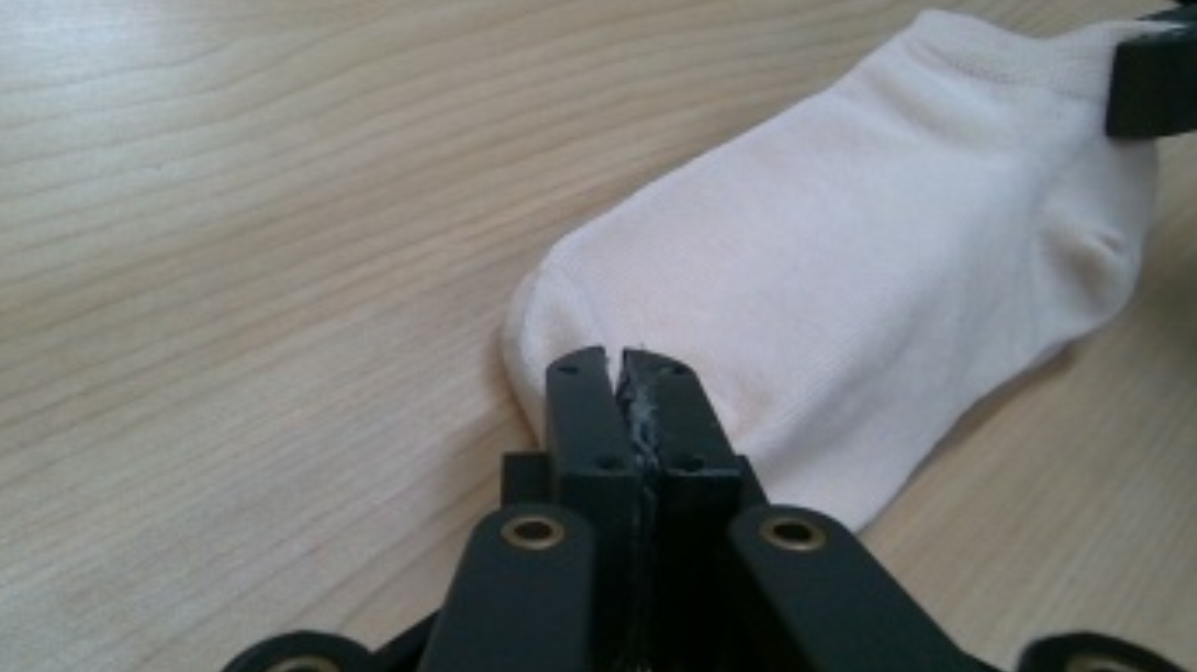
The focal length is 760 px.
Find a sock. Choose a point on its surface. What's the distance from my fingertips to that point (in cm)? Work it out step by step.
Where the fingertips would meet: at (603, 453), depth ≈ 11.4 cm
Sock: at (880, 253), depth ≈ 16.4 cm
Ahead = object depth − fingertip depth = 16.4 − 11.4 = 5.0 cm
Right of the fingertips ≈ 6.4 cm
Down from the fingertips ≈ -4.0 cm
Straight-line distance = √(ahead² + right² + down²) = √(5.0² + 6.4² + (-4.0)²) = 9.1 cm
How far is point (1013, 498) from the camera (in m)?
0.18
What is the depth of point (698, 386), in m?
0.10
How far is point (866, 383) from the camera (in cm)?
15.2
